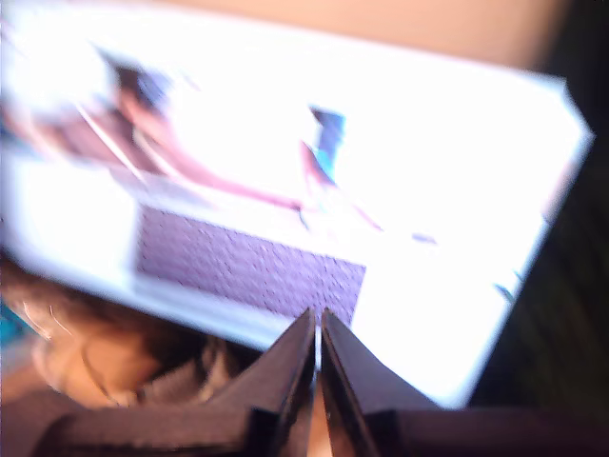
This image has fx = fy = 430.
[INFO] camera depth of point (137, 163) (cm): 40.4
[INFO] distant one of point (32, 339), point (354, 385): point (32, 339)
[INFO] point (280, 187) observed depth (cm): 37.4
[INFO] point (105, 126) z-depth (cm): 39.8
[INFO] point (98, 329) observed depth (cm): 55.0
[INFO] d(point (280, 187), point (137, 163)) (cm): 14.1
[INFO] real distance point (32, 339) to point (9, 332) (cm): 2.9
[INFO] 3D distance between point (105, 126) and point (354, 385) (cm): 39.1
